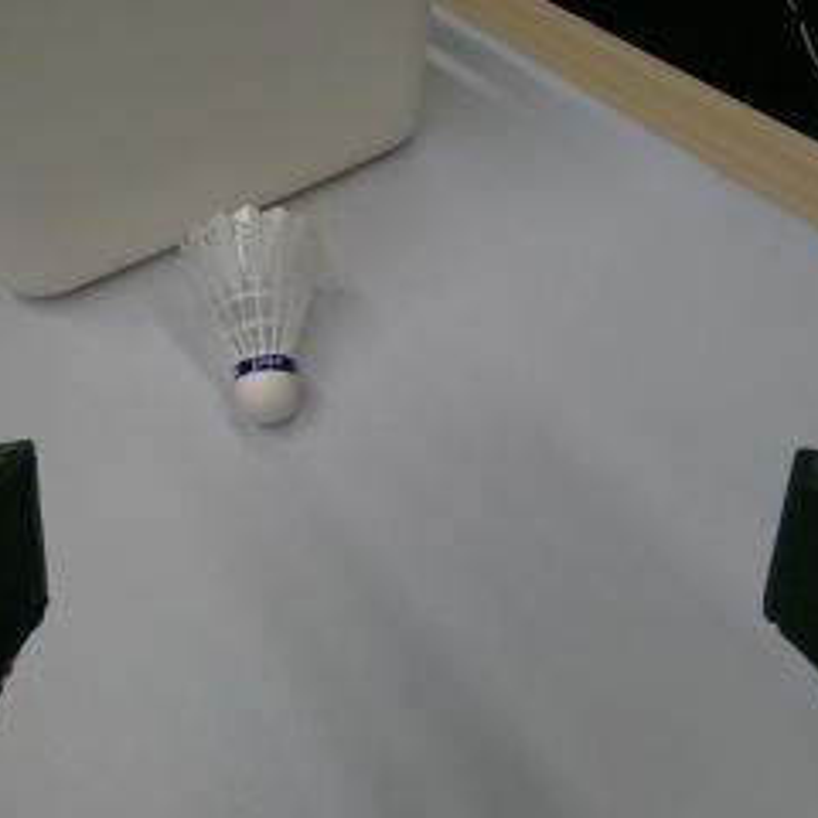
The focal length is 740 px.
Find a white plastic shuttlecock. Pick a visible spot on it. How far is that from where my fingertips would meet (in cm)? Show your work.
Where the fingertips would meet: pixel (388, 452), depth: about 11.2 cm
White plastic shuttlecock: pixel (243, 247), depth: about 29.1 cm
Ahead = object depth - fingertip depth = 29.1 - 11.2 = 17.9 cm
Right of the fingertips: about -4.2 cm
Down from the fingertips: about -7.0 cm
Straight-line distance = sqrt(ahead^2 + right^2 + down^2) = sqrt(17.9^2 + (-4.2)^2 + (-7.0)^2) = 19.7 cm
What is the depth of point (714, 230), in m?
0.36
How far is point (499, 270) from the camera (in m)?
0.35
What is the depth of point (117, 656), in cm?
24.8
